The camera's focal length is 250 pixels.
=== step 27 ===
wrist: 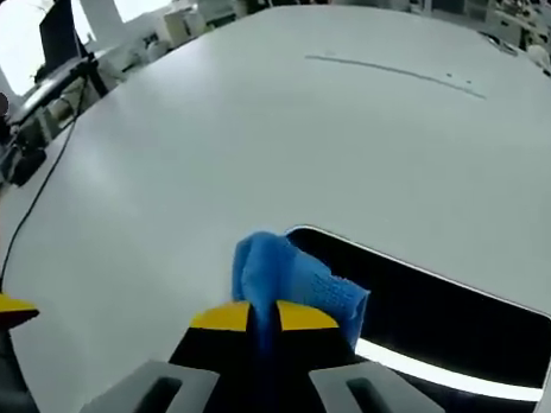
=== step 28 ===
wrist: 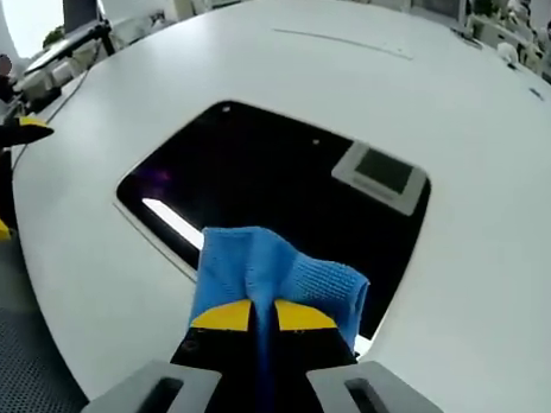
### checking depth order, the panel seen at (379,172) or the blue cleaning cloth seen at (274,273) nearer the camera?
The blue cleaning cloth

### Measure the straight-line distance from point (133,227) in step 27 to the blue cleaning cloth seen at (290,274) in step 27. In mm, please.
154 mm

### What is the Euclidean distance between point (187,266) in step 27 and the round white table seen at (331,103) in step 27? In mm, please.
224 mm

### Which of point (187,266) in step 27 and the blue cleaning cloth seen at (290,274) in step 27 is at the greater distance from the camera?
Point (187,266) in step 27

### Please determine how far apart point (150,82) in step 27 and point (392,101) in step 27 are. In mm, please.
466 mm

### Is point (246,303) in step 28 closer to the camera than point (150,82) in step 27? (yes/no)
Yes

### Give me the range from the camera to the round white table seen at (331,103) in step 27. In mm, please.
261 mm

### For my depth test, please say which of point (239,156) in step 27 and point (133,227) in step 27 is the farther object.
Point (239,156) in step 27

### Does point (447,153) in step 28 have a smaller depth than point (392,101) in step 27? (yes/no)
Yes

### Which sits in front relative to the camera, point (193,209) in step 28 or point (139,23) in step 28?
Point (193,209) in step 28

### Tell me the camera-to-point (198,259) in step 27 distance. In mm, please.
168 mm

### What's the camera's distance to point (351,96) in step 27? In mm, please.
264 mm

